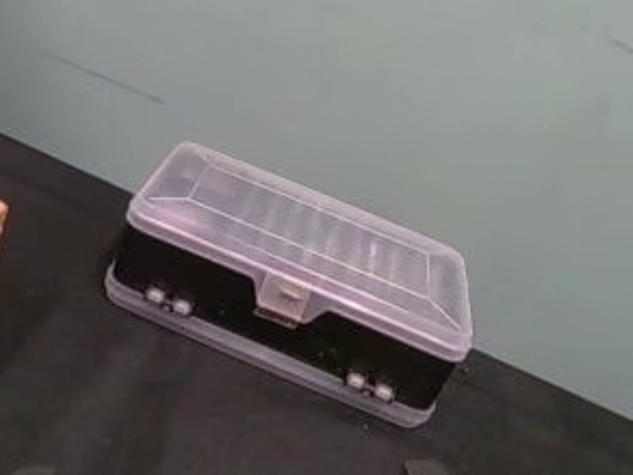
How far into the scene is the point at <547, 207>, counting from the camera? 708 mm
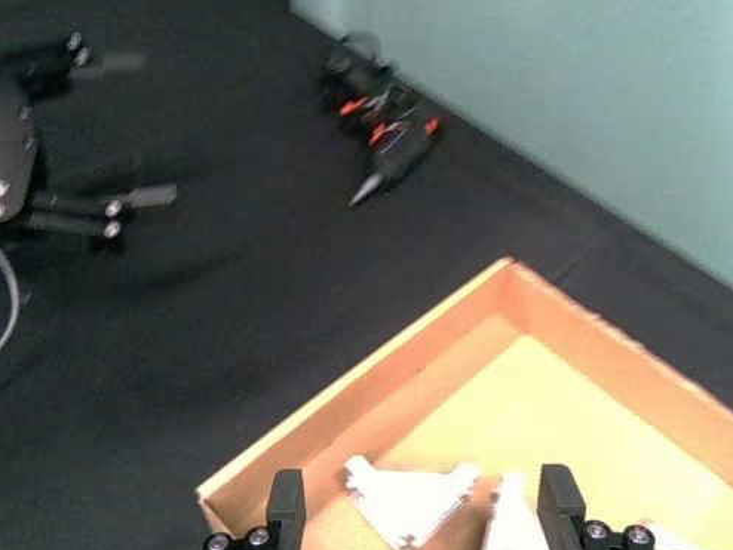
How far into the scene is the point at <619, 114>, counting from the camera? 679 mm
